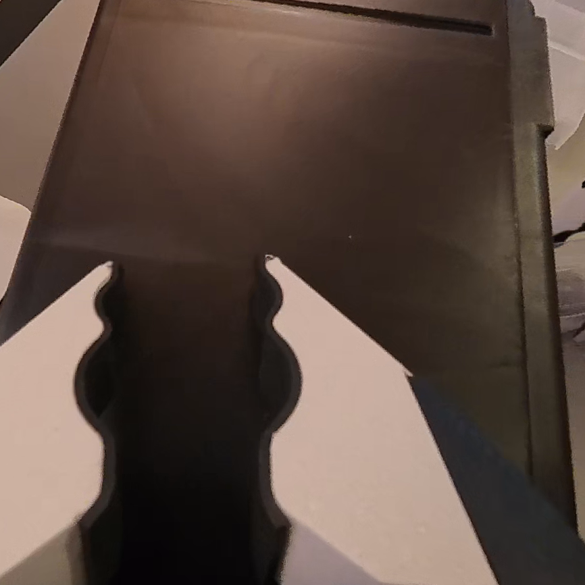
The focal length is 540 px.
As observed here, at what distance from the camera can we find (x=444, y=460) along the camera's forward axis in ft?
0.269

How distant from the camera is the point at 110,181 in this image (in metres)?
0.162

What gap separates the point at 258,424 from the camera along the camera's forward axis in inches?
5.49

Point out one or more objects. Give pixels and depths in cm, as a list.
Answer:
- matte black cabinet (299, 122): 18.2 cm

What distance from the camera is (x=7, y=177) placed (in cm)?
39.6

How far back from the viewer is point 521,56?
21.0 cm

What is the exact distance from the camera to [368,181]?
0.177m
